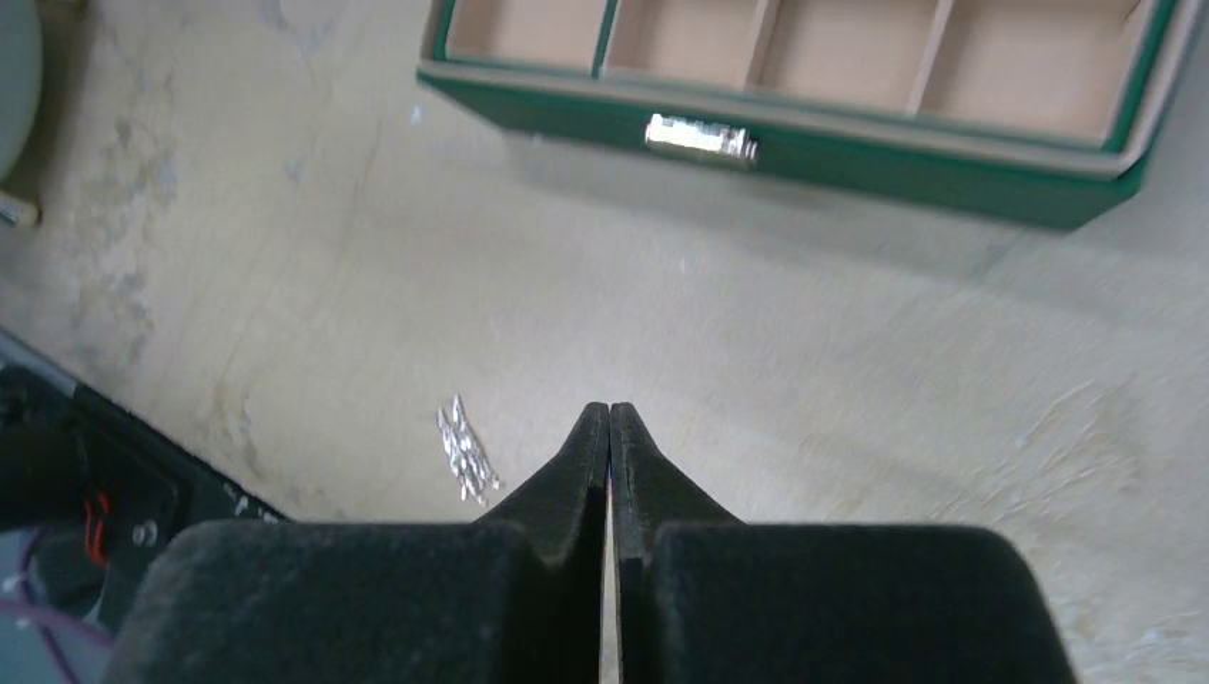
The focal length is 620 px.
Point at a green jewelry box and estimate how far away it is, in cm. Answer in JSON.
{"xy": [971, 106], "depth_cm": 17.2}
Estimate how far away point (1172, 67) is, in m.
0.144
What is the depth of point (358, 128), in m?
0.316
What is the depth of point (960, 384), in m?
0.214
